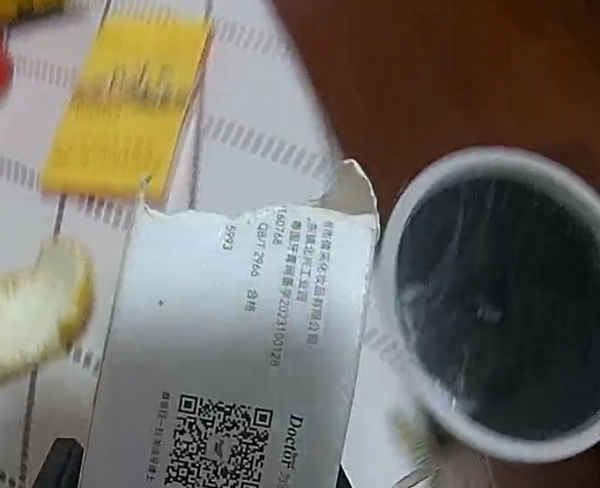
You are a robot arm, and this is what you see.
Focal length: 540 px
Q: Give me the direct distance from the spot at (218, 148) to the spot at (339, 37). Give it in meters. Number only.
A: 0.691
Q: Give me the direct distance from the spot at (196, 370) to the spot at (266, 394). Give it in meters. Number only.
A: 0.014
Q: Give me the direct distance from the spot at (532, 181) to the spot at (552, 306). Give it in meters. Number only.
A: 0.138
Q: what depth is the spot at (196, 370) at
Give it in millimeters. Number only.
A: 96
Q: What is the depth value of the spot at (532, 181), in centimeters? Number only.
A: 44.4
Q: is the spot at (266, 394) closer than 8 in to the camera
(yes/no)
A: yes
